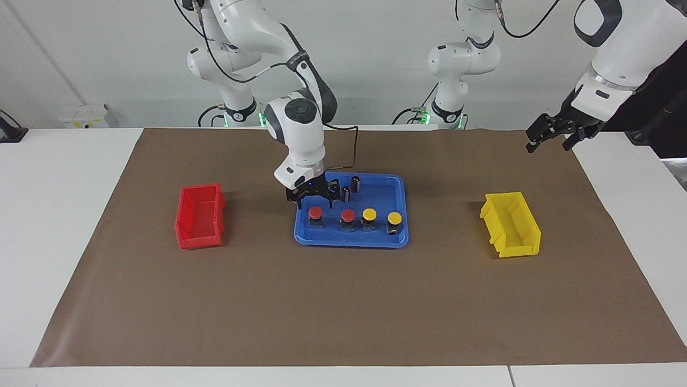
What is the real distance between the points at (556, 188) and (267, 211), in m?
0.956
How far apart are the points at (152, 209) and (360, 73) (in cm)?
122.8
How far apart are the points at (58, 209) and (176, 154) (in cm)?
37.3
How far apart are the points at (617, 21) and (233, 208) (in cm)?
98.5
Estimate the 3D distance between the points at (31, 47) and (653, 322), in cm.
261.2
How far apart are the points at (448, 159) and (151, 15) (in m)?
1.446
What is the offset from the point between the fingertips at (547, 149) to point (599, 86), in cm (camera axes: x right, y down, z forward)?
-2.6, -8.2, -18.9
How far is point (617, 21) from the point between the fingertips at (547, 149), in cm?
28.9
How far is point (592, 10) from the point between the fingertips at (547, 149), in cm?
28.9
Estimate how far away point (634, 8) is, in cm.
50.7
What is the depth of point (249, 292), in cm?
88.0
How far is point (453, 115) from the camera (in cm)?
130.1
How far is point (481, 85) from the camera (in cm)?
185.4
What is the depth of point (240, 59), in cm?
111.0
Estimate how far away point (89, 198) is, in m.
1.042
